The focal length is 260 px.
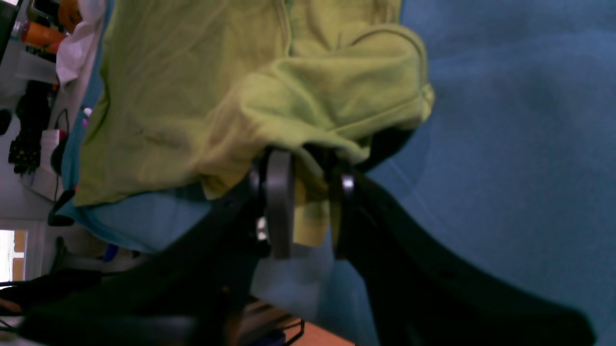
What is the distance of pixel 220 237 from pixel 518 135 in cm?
14.5

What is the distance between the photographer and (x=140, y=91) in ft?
1.146

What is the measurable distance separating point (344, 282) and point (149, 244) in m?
0.263

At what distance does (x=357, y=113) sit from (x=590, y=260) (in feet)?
0.385

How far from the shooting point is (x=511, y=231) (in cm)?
12.8

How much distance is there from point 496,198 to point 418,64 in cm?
7.8

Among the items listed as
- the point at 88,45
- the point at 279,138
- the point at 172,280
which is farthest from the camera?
the point at 88,45

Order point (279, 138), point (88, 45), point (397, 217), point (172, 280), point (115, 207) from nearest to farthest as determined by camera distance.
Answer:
point (172, 280) → point (397, 217) → point (279, 138) → point (115, 207) → point (88, 45)

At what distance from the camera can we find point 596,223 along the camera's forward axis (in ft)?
0.359

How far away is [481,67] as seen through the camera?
5.59 inches

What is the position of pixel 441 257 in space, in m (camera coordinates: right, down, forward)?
(0.030, 0.020, 0.061)

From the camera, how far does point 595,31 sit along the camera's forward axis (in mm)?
114

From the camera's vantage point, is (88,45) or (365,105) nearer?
(365,105)

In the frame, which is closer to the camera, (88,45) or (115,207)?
(115,207)

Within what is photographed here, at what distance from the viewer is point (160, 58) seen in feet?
1.087

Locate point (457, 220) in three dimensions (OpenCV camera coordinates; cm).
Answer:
(8.0, 2.6, 14.2)

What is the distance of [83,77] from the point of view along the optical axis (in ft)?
2.172

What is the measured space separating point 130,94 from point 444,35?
39.4cm

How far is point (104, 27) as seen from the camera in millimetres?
595

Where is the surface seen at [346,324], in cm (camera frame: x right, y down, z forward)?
(2.4, 9.5, 16.6)

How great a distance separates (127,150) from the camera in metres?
0.359

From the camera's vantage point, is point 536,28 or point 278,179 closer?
point 278,179

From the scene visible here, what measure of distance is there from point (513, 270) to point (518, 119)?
0.074m
